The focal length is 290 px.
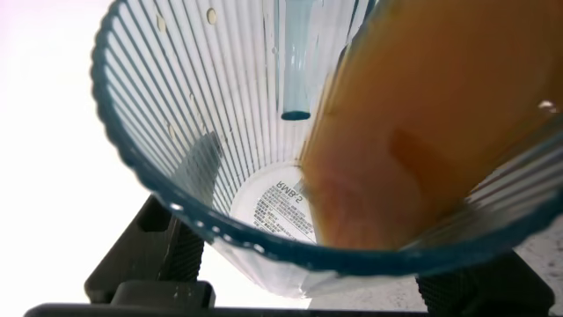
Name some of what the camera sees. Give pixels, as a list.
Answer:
- cup [290, 151]
- liquid [413, 132]

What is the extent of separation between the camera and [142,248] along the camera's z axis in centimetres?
7.4

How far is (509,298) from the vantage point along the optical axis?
6.5cm

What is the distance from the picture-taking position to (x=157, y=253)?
0.073m
